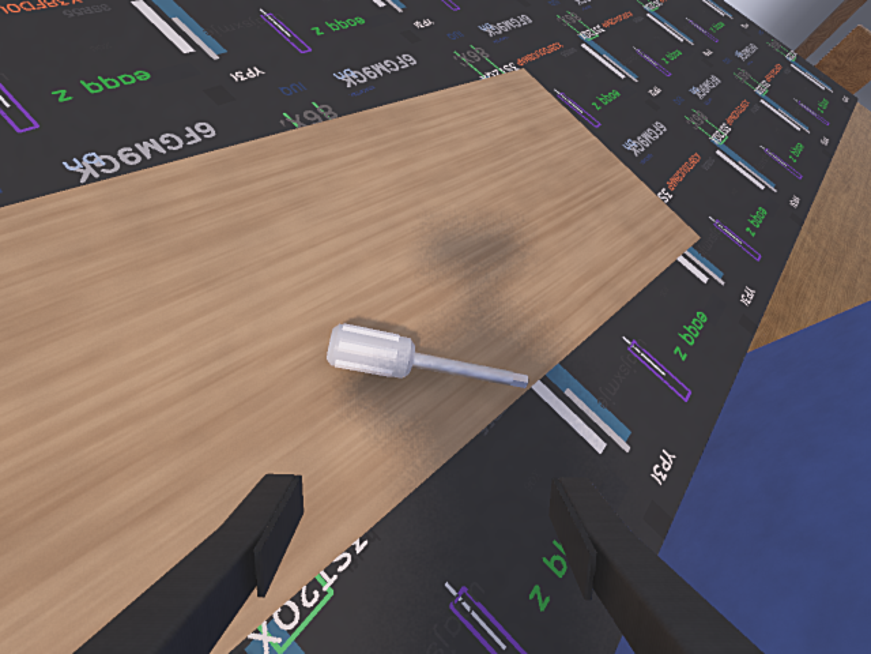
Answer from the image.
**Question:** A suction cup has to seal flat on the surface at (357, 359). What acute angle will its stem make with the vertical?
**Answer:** Around 53 degrees.

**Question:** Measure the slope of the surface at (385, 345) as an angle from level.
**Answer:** Around 7 degrees.

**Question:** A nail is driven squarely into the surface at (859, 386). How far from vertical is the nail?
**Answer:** Around 90 degrees.

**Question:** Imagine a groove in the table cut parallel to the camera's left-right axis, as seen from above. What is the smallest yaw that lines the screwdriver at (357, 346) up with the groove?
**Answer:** Around 5 degrees.

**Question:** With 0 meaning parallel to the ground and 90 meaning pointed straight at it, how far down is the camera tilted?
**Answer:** Around 58 degrees.

